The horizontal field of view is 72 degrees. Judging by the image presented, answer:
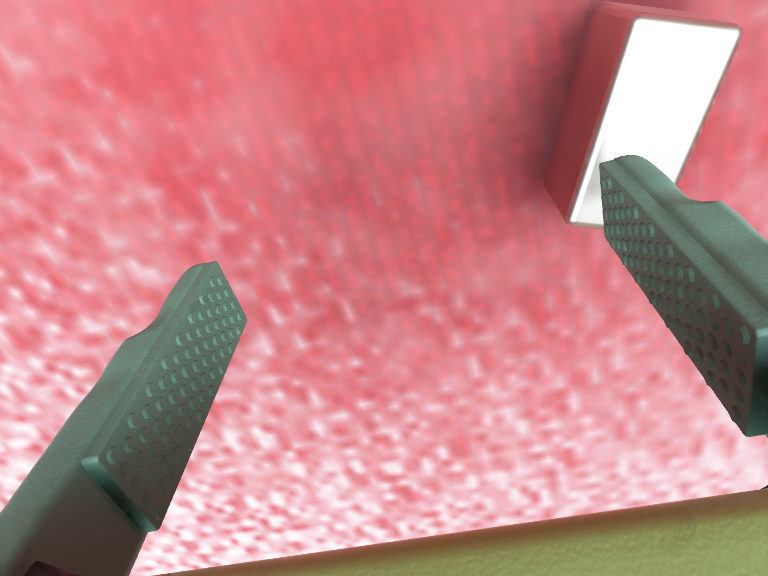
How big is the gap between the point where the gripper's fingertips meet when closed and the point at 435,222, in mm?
58

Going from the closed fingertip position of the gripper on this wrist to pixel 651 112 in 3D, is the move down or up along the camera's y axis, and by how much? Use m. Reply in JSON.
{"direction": "up", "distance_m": 0.037}

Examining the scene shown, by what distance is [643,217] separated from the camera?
10.7 centimetres

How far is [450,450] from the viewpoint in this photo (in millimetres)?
270

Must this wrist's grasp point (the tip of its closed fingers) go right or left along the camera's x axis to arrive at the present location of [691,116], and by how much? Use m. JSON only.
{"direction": "right", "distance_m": 0.078}

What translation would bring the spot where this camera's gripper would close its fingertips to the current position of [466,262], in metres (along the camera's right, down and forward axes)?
(0.027, 0.001, 0.064)

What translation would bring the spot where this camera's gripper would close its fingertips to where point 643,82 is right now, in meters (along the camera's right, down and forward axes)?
(0.062, -0.043, -0.007)

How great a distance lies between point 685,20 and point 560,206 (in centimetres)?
5.8

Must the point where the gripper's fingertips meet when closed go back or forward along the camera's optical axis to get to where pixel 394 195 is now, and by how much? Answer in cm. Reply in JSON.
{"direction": "forward", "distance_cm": 4.9}

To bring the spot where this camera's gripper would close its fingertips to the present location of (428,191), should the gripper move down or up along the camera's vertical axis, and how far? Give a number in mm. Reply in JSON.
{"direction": "up", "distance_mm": 25}

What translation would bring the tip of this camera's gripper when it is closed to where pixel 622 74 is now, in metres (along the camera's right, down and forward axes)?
(0.056, -0.045, -0.008)

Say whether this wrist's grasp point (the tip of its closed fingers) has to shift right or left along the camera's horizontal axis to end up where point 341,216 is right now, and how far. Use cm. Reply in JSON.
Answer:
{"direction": "left", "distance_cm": 2.2}

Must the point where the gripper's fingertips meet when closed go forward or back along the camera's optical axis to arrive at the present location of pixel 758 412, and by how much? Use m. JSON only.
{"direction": "back", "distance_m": 0.066}

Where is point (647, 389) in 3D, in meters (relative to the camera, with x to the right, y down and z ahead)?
(0.122, 0.047, 0.243)

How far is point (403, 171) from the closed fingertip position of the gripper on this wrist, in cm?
5.4

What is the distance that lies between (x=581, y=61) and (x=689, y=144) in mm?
41

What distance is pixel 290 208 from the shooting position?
19.9cm

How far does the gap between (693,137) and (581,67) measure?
0.039m

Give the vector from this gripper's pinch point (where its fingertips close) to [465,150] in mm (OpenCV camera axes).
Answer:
(23, -37, 39)

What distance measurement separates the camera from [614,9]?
0.472 ft
